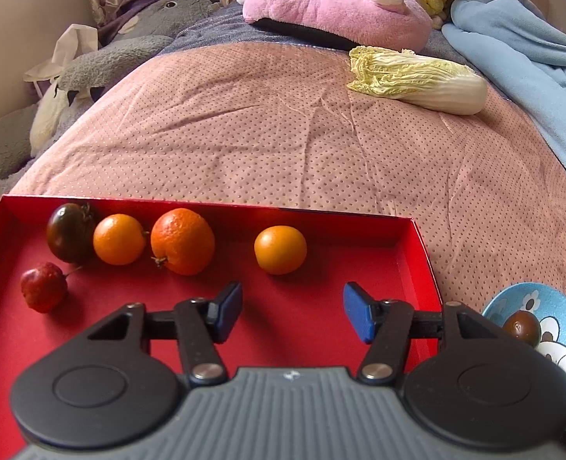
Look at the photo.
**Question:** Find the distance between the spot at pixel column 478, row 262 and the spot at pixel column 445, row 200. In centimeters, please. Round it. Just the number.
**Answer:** 7

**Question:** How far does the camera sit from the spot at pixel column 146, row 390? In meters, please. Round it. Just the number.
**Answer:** 0.05

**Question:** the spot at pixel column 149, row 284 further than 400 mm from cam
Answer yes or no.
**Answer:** no

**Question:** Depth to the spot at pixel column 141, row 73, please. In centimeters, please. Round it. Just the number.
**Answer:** 36

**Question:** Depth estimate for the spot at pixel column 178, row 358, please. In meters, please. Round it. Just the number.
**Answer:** 0.15

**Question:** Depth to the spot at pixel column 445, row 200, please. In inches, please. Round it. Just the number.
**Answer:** 10

